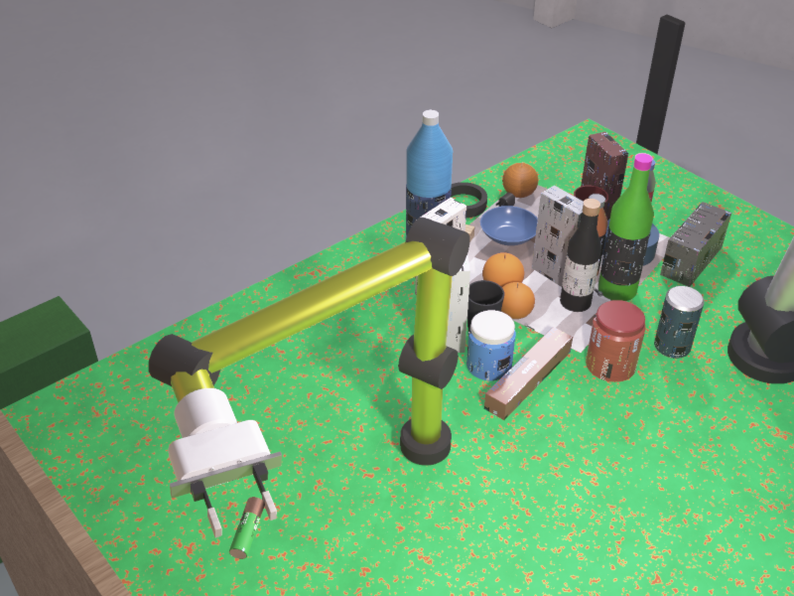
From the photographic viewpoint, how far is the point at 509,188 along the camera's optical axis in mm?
2074

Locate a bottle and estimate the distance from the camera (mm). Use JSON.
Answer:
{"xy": [627, 235], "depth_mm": 1747}

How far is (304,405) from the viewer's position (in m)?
1.646

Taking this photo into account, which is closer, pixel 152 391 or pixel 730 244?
pixel 152 391

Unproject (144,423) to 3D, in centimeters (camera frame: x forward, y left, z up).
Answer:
(161.4, 42.4, -21.1)

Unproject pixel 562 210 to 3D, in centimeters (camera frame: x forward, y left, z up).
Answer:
(178.0, -30.6, 16.3)

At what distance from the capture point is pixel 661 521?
146.9 cm

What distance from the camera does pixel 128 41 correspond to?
4.648 m

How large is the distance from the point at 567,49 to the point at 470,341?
10.744 feet

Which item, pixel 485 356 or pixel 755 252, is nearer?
pixel 485 356

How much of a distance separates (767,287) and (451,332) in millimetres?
553

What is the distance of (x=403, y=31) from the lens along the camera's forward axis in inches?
186.42

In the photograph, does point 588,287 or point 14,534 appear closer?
point 14,534

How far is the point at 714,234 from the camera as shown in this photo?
186.8 centimetres

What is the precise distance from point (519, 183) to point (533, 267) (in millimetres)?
232

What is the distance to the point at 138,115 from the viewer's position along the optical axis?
4.123m

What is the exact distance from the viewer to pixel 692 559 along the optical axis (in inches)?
55.80

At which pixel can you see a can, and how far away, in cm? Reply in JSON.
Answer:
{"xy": [679, 322], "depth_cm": 167.3}

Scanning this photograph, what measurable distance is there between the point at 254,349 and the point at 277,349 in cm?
49.8
